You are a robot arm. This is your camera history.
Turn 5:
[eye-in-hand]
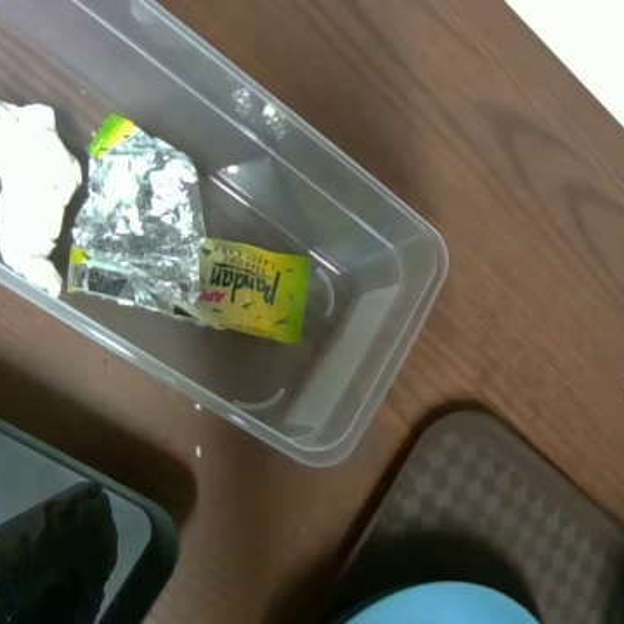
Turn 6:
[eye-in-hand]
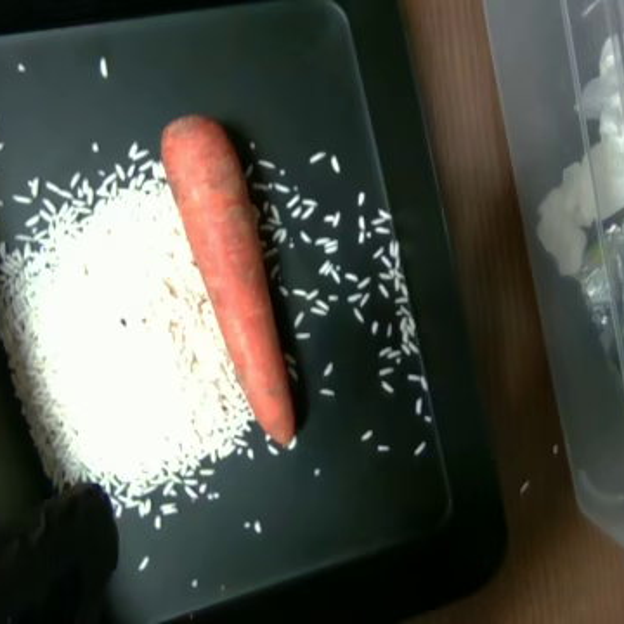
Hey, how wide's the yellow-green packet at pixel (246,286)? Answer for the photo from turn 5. Roughly 6.3 centimetres
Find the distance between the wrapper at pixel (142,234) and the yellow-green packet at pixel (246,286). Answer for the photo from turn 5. Roughly 6.4 centimetres
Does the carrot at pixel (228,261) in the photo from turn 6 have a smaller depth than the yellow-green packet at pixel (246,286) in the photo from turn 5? Yep
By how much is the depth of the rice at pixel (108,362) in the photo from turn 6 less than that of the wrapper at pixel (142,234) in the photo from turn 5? 6.7 centimetres
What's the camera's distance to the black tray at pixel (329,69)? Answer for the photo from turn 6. Roughly 24.5 centimetres
